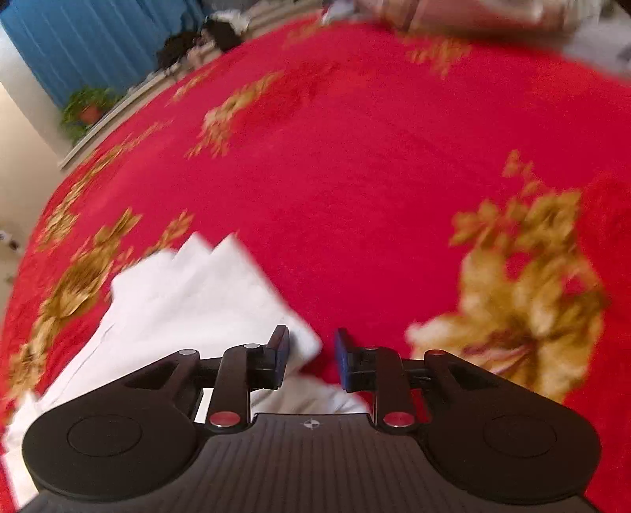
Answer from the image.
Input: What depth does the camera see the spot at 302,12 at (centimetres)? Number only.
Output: 136.7
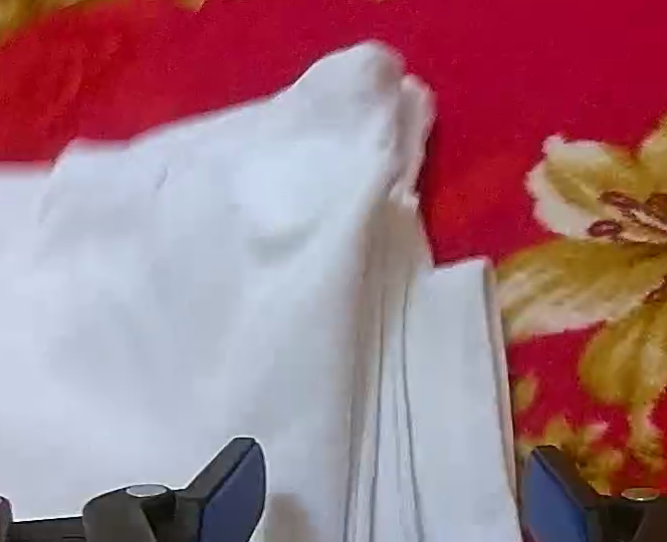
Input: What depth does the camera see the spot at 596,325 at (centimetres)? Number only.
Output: 22.3
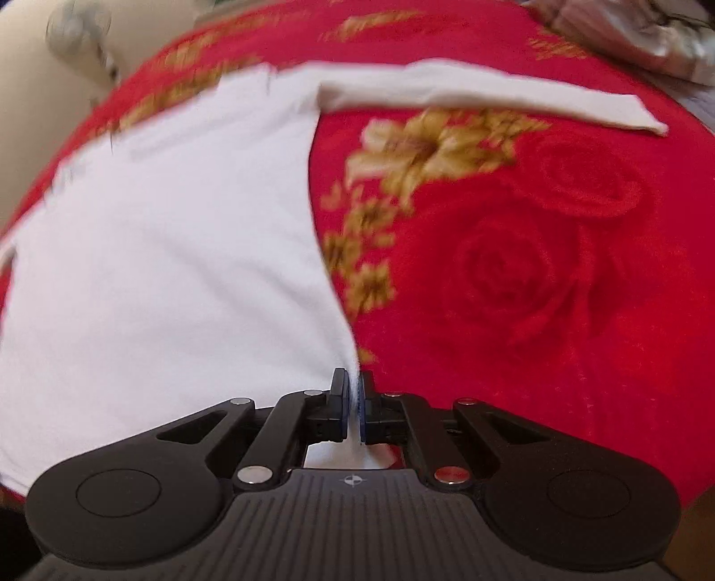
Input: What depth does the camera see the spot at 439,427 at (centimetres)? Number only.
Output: 7.8
